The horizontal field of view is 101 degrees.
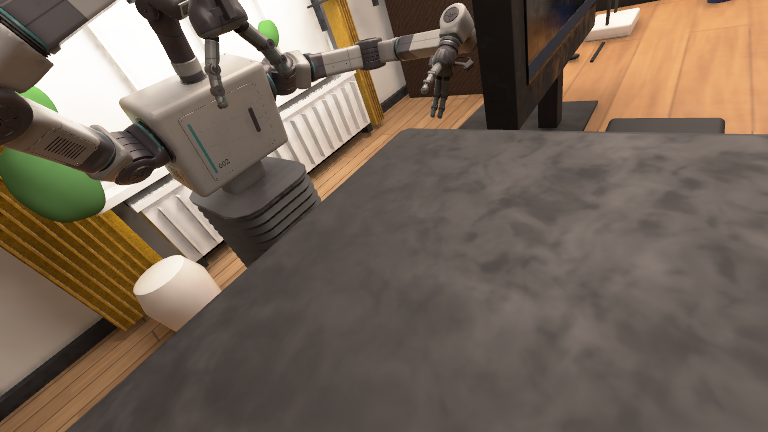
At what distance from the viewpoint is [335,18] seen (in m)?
2.72

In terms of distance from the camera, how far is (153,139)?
77.6 cm

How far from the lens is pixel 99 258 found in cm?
175.4

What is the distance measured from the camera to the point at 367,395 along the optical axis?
8.65 inches

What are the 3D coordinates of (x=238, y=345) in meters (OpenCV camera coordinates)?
(-0.133, 0.119, 0.290)

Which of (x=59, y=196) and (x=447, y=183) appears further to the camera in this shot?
(x=59, y=196)

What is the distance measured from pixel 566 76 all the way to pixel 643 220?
3.725 ft

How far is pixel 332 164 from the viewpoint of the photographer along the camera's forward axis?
2.97 m

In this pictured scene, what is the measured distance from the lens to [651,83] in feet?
3.11

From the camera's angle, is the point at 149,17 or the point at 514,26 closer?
the point at 514,26

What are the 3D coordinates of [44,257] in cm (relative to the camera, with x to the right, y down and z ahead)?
(-170.5, 20.8, 159.0)

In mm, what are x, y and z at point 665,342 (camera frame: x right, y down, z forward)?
(169, 76, 190)

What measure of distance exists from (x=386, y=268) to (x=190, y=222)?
2.19 meters

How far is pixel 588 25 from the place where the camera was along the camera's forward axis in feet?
3.02

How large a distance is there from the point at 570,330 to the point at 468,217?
0.467 feet

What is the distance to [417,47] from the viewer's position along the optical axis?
1.03 meters

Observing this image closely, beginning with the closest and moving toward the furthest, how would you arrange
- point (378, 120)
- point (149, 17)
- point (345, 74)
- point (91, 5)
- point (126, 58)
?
point (91, 5) → point (149, 17) → point (126, 58) → point (345, 74) → point (378, 120)

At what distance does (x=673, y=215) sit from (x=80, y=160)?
92.1cm

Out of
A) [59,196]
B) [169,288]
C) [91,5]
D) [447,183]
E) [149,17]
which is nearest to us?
[447,183]

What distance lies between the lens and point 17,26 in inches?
16.62

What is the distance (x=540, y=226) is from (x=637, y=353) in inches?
4.83

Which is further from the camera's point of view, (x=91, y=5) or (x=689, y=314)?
(x=91, y=5)

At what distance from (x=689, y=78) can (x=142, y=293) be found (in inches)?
93.61
